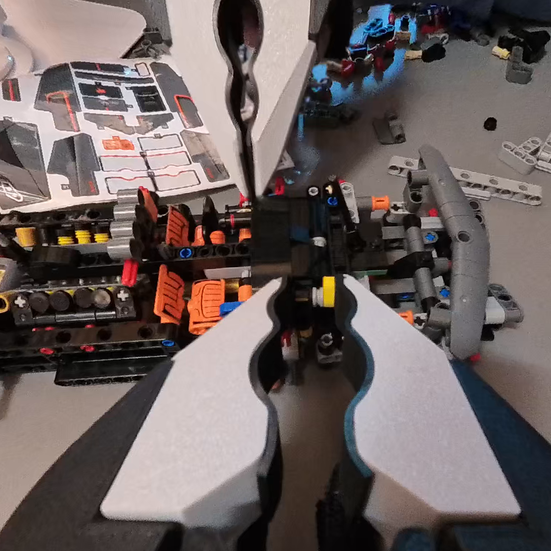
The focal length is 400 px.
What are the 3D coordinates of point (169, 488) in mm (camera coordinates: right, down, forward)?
(-17, 36, 64)

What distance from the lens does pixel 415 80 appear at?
292 millimetres

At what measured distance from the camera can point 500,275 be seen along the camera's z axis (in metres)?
0.196

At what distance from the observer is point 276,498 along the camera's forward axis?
138 millimetres

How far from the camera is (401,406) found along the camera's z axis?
77mm

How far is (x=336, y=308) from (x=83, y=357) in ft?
0.366

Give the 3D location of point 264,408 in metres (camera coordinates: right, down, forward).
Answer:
(-0.002, 0.028, 0.079)

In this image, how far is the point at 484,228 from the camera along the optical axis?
171 millimetres

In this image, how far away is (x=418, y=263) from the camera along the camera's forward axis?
0.166 meters

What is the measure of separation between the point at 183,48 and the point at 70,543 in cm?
17.6

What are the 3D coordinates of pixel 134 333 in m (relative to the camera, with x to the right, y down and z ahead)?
(-0.054, 0.025, 0.161)

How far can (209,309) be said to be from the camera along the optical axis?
0.168m

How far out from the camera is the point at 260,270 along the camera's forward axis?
0.522ft

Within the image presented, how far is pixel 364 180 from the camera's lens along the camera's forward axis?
0.241 m
